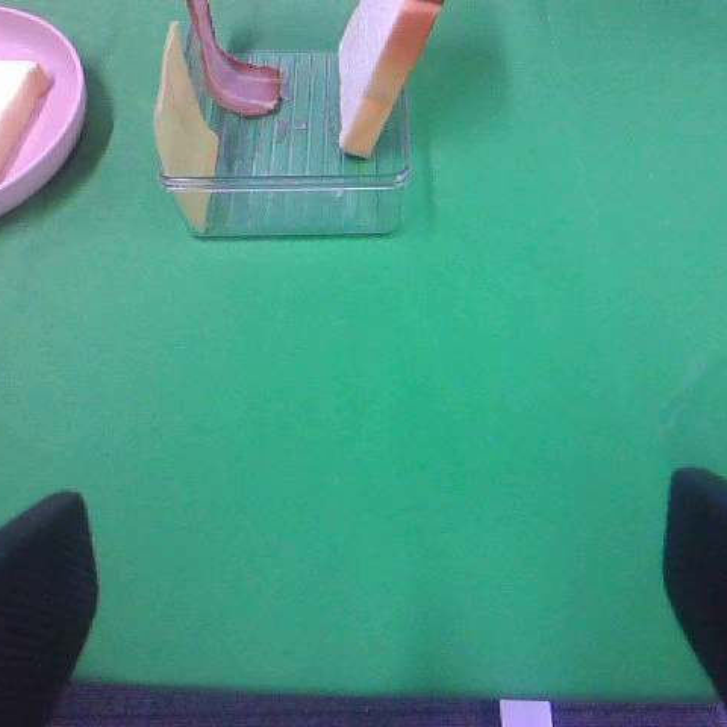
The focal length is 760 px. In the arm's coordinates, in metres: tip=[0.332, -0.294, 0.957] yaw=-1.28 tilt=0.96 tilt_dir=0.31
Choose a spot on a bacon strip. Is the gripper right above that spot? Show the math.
Bacon strip: at (241, 87)
Where the gripper would land: (364, 724)
Gap right in the picture: about -0.080 m
Gap up in the picture: about 0.377 m
Picture right, in the arm's axes = (cos(yaw), sin(yaw)) = (cos(-1.28), sin(-1.28)) = (0.287, -0.958)
Picture up, in the arm's axes = (-sin(yaw), cos(yaw)) = (0.958, 0.287)
Move = gap right * picture right + gap up * picture up = -0.080 * (0.287, -0.958) + 0.377 * (0.958, 0.287) = (0.338, 0.185) m
Target = tip + move = (0.332, -0.294) + (0.338, 0.185) = (0.670, -0.109) m
Length of the move = sqrt(0.338^2 + 0.185^2) = 0.385 m
Lined up (within 0.02 m)? 0.385 >= 0.02, so no
